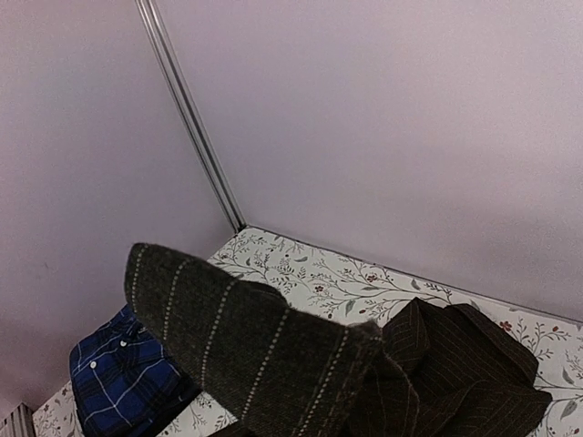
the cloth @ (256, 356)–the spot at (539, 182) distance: 37.2 cm
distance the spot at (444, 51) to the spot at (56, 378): 90.7 cm
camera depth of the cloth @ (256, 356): 5.3 cm
